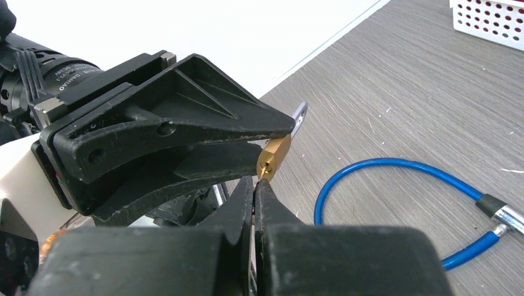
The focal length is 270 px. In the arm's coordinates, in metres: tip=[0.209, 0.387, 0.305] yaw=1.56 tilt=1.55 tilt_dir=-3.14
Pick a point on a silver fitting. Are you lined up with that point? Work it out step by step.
Silver fitting: pixel (507, 215)
Where the gripper would land if lowered vertically: (361, 284)
Gap right in the image ≈ 0.174 m
Gap up in the image ≈ 0.046 m
Image right, in the arm's axes = (cos(yaw), sin(yaw)) = (cos(1.56), sin(1.56)) = (0.011, 1.000)
Image up, in the arm's axes = (-sin(yaw), cos(yaw)) = (-1.000, 0.011)
Move = gap right × image right + gap up × image up = 0.174 × (0.011, 1.000) + 0.046 × (-1.000, 0.011) = (-0.044, 0.175) m
New position = tip + move = (0.209, 0.387) + (-0.044, 0.175) = (0.165, 0.562) m
Distance to move = √((-0.044)² + 0.175²) = 0.180 m
Lined up (within 0.02 m)? 0.180 ≥ 0.02, so no
